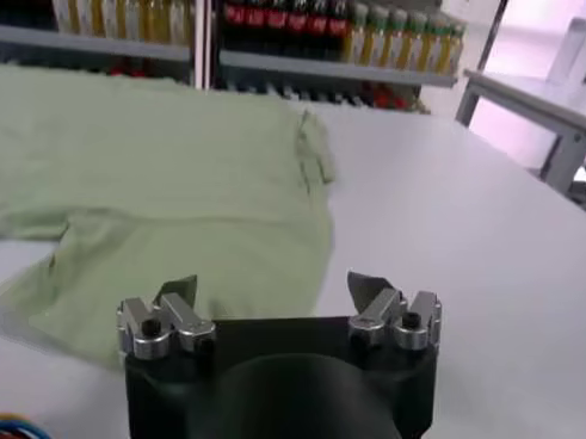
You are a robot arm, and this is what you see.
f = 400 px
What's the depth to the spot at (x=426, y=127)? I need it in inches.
25.0 in
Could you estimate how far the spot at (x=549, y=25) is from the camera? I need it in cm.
202.1 cm
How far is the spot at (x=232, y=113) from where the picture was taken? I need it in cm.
54.7 cm
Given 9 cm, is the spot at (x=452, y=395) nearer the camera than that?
no
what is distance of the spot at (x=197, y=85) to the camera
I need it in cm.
129.3 cm
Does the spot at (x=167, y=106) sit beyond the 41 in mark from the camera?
no
